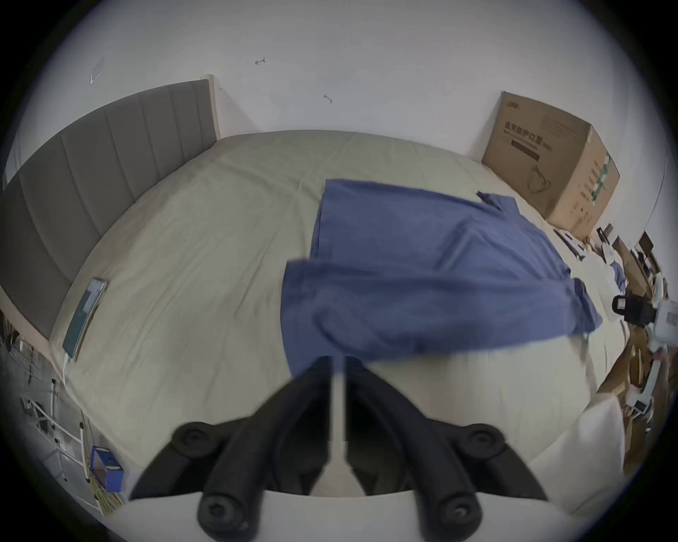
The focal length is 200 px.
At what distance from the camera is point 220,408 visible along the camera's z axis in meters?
0.13

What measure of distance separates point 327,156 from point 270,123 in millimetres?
584

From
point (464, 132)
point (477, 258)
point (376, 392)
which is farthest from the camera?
point (464, 132)

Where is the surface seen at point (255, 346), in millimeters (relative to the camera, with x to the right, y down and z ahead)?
(-82, 73, 177)

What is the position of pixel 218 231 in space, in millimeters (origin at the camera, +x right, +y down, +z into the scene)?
(-195, -66, 283)

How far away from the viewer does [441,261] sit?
25.8cm

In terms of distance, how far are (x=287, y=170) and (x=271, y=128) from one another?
0.65 m

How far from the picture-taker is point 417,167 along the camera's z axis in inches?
21.23

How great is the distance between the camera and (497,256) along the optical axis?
0.29 meters

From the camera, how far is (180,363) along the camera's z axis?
15.1cm

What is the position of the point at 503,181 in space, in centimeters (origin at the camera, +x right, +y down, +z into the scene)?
(79.3, -43.6, 68.9)

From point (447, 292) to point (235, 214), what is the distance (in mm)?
353

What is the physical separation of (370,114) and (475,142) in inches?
24.58

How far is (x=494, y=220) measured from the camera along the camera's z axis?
0.37 metres

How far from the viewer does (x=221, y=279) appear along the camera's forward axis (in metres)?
0.22

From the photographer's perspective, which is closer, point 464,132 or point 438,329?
point 438,329

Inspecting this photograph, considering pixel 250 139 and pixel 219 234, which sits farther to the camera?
pixel 250 139

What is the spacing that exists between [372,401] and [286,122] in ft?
3.67

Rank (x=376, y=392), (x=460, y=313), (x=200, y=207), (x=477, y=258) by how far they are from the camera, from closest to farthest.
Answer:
1. (x=376, y=392)
2. (x=460, y=313)
3. (x=477, y=258)
4. (x=200, y=207)

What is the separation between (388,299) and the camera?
218 mm

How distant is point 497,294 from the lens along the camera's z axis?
23.3 cm

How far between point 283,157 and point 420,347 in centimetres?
57.5

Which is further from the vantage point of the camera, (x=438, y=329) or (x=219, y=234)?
(x=219, y=234)
